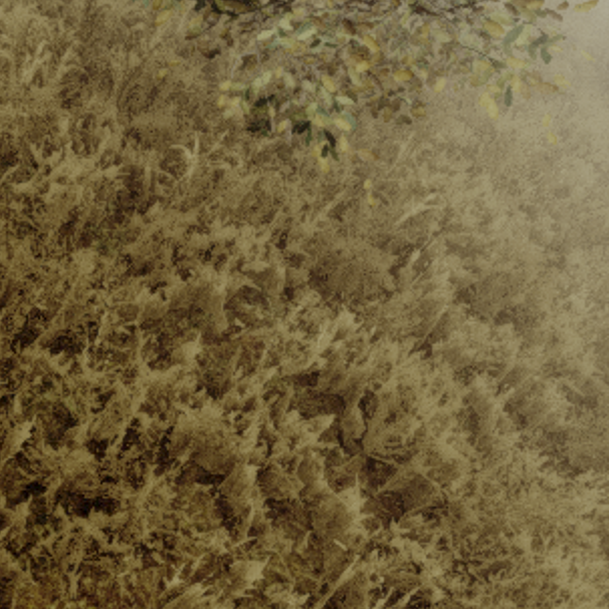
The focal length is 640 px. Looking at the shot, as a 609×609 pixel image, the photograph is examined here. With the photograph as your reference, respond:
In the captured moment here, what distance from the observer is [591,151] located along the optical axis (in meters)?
7.16

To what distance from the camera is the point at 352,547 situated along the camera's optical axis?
3328mm

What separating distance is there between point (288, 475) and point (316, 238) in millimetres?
1814

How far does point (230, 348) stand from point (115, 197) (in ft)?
4.11

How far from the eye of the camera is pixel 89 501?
306cm

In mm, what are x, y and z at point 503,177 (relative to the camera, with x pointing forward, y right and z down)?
(6362, 1883, -1274)

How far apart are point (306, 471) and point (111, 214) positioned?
1.85 metres

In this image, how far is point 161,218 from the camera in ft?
12.6

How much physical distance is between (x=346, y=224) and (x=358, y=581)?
7.96 ft

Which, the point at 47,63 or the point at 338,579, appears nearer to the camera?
the point at 338,579

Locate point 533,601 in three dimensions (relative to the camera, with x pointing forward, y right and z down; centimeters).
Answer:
(351, 105, 135)

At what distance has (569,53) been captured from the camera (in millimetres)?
8701

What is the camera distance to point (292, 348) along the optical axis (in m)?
3.86

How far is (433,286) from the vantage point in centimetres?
473

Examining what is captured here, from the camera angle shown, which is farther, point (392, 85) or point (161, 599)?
point (392, 85)

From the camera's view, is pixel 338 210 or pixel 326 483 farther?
pixel 338 210

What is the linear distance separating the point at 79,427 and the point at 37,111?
1.83 m

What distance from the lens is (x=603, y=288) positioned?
5831 mm

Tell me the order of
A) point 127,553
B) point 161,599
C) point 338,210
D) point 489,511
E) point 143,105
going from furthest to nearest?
point 338,210 > point 143,105 > point 489,511 > point 161,599 > point 127,553

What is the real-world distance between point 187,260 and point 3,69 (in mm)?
1872

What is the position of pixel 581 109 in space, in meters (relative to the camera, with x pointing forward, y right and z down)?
(7.82, 3.26, -2.38)

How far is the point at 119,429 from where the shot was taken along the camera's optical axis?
2951 millimetres

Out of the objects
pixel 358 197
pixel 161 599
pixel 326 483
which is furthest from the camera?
pixel 358 197
